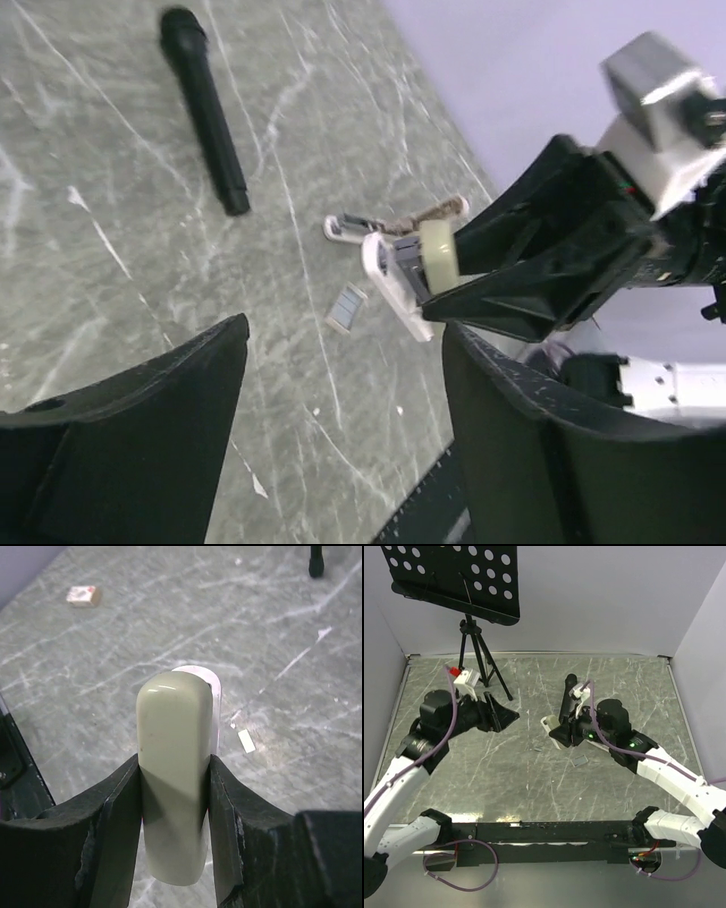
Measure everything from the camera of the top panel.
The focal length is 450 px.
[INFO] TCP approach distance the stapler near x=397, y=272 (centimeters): 8.7
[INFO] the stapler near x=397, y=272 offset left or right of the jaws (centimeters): right by 2.6
